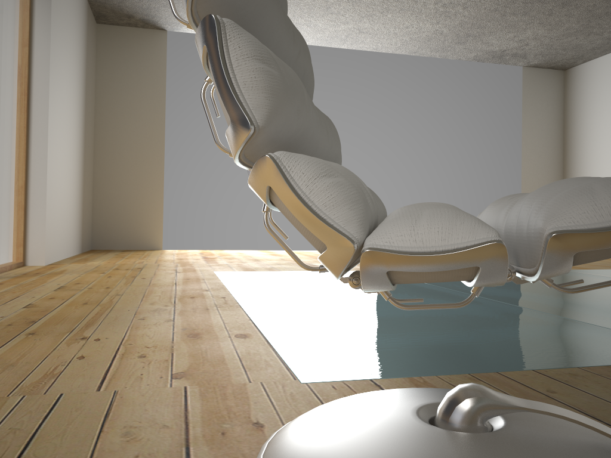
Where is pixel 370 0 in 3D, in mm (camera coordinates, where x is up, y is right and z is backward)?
(2020, 616, -5032)

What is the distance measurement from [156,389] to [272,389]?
0.22 m

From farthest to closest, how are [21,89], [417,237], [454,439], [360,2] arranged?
[360,2] → [21,89] → [454,439] → [417,237]

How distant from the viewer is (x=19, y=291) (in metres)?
2.33

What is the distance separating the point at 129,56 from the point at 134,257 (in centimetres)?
249

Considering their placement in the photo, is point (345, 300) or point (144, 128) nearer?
point (345, 300)

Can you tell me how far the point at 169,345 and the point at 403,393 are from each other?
740 mm

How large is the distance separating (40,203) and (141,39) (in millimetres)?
2874

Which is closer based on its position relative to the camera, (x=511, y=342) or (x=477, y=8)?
(x=511, y=342)

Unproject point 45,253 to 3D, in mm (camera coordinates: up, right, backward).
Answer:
(-276, -1794, -3643)

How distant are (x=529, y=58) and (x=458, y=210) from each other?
6999 millimetres

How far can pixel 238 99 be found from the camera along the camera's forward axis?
19.1 inches

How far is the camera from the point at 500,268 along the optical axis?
0.46 metres

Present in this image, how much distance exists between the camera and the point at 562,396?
3.32ft

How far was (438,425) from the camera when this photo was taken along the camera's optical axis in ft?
2.30

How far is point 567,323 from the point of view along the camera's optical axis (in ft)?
5.84

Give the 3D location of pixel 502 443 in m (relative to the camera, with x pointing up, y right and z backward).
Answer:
(-0.28, 0.23, -0.63)

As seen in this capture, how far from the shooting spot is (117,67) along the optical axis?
19.0 ft

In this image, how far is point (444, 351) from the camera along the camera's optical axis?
4.44ft

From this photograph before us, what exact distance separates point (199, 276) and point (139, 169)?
10.1 ft

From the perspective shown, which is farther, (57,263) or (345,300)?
(57,263)

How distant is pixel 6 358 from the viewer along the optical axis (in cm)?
122

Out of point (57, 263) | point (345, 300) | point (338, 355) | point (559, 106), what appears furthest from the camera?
point (559, 106)
